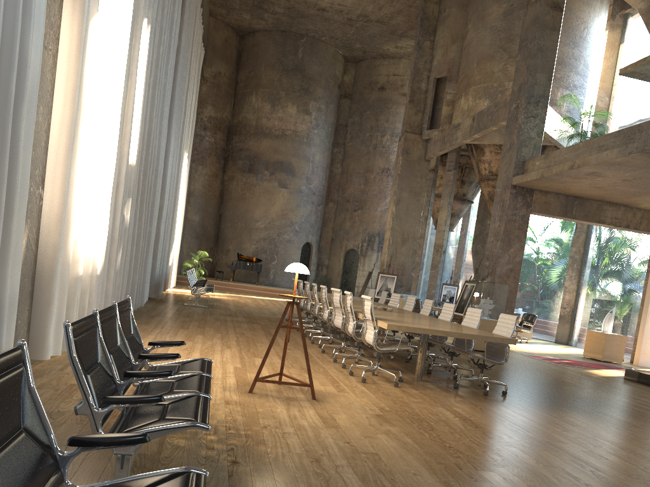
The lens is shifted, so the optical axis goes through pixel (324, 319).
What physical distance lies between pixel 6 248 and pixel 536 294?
39.2 meters

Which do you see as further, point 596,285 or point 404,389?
point 596,285

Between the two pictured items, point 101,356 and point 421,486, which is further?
point 421,486

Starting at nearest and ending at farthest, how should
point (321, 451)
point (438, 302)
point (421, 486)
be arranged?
point (421, 486) < point (321, 451) < point (438, 302)

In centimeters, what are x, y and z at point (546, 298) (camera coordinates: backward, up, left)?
(-3816, 136, -1518)

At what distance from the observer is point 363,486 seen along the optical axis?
3.30 meters

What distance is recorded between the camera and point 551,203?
13.1m

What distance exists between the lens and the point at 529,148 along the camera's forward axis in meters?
12.9

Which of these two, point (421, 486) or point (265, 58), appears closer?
point (421, 486)

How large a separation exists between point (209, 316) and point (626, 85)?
2166cm

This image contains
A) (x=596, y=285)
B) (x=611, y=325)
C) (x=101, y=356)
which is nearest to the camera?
(x=101, y=356)

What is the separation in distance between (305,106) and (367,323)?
20539 millimetres

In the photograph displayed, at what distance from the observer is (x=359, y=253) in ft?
87.1

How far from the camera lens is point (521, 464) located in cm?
419

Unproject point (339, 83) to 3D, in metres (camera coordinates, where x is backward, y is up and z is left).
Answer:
(-26.53, 11.21, -0.71)

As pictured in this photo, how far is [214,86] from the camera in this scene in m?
24.7

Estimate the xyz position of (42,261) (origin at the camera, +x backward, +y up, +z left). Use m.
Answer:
(-4.99, 0.51, 2.53)

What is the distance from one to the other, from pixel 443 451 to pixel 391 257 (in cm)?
1451

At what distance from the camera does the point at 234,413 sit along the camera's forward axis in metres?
4.49

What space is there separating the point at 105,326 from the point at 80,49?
121 inches

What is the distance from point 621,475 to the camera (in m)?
4.26

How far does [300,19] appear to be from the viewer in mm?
23253

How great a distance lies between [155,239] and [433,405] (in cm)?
958
